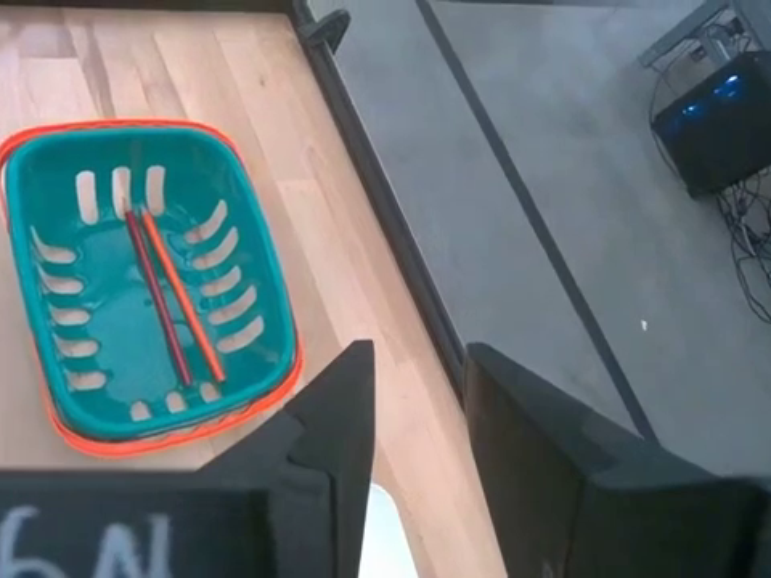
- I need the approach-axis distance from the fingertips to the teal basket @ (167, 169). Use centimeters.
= 34.6
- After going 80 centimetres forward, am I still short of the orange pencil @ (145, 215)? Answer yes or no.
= no
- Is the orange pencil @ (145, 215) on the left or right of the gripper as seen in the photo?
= left
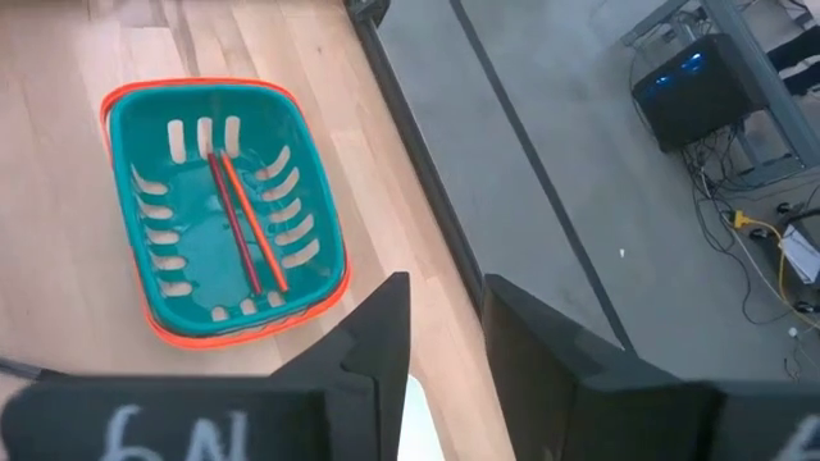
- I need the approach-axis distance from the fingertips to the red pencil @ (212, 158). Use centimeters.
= 34.7
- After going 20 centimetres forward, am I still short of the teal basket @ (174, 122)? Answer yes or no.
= yes
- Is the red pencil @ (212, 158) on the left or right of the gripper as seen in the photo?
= left
